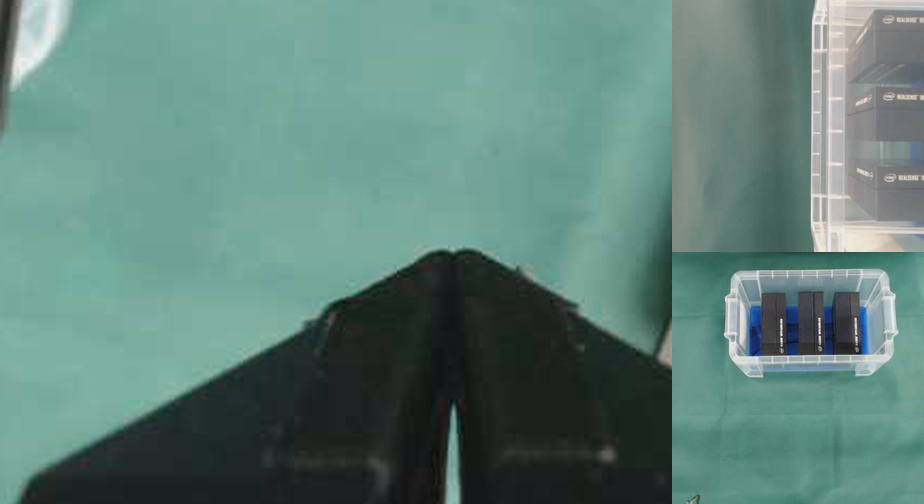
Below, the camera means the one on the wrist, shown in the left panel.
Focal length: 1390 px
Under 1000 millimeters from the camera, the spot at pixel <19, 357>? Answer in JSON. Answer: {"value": true}
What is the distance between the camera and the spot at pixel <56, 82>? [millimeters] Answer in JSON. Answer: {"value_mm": 422}
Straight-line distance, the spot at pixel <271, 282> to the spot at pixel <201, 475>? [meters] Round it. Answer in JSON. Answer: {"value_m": 0.35}
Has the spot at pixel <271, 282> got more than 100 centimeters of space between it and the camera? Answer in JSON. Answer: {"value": false}
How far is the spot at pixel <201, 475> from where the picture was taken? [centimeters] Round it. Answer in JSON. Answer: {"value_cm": 9}
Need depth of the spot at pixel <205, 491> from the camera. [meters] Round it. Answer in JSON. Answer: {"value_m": 0.09}
